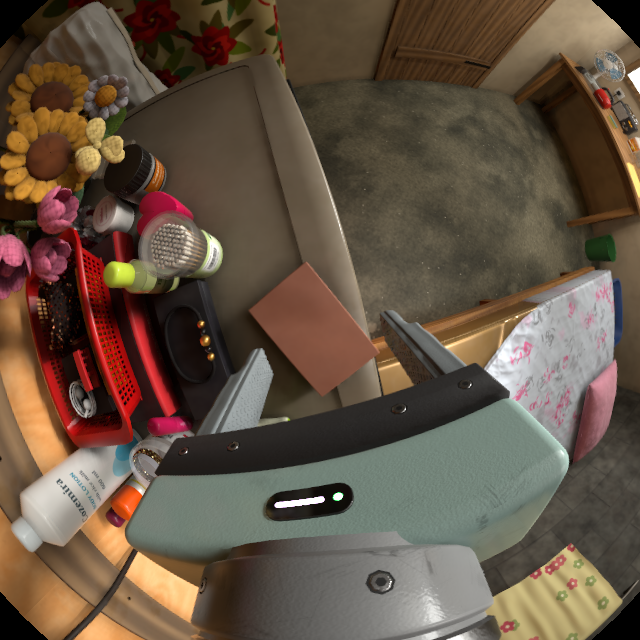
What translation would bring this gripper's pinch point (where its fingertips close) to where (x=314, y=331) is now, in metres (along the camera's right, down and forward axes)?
(-0.008, -0.008, 0.056)

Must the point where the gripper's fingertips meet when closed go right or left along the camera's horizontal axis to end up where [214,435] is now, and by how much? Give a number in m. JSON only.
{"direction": "left", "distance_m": 0.039}

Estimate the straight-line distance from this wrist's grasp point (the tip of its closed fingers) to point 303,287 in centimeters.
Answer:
7.4

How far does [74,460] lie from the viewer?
0.16m

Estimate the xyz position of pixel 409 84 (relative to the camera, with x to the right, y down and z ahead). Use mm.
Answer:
(618, -1627, 1128)

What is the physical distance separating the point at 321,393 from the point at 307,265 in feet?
0.42

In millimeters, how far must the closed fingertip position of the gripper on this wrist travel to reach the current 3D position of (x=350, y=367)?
71

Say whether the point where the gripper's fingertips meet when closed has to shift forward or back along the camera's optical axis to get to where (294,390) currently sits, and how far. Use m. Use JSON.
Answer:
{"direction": "forward", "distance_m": 0.093}

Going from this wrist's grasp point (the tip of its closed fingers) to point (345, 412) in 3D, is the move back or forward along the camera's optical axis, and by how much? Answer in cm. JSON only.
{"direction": "back", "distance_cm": 11.5}

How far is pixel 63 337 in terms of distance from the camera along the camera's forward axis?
0.18 m

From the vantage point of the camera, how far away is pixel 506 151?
1184 millimetres

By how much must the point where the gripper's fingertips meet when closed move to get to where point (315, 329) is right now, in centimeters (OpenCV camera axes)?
(-0.7, -1.0, 5.6)

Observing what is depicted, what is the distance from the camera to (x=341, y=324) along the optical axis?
240 mm

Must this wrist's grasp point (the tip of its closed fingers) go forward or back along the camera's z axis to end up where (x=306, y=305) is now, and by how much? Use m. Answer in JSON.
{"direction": "forward", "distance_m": 0.053}

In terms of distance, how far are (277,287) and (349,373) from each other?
109 mm

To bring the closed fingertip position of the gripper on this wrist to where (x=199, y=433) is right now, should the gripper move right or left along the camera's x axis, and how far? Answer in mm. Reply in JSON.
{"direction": "left", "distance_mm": 57}

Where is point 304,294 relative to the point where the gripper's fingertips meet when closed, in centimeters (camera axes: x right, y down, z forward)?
(-1.8, -4.3, 5.2)

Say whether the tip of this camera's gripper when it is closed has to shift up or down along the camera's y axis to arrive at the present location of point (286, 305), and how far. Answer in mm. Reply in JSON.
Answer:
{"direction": "up", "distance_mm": 32}

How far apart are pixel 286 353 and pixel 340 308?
0.223 ft

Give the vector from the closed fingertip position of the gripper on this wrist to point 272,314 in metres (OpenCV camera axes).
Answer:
(-0.049, -0.024, 0.055)
